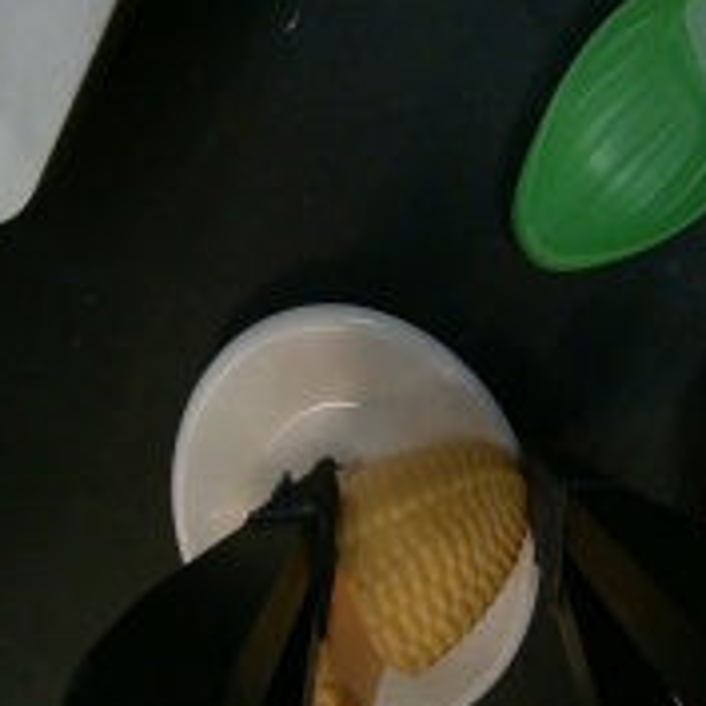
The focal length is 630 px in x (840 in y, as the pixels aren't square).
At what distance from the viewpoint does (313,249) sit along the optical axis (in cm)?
15.4

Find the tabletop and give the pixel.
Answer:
(129, 301)

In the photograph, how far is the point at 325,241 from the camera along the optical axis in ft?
0.503

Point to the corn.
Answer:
(420, 564)

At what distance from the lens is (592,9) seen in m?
0.127

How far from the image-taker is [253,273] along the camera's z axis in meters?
0.160

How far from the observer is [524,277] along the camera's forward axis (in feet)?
0.470

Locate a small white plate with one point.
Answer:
[257,400]
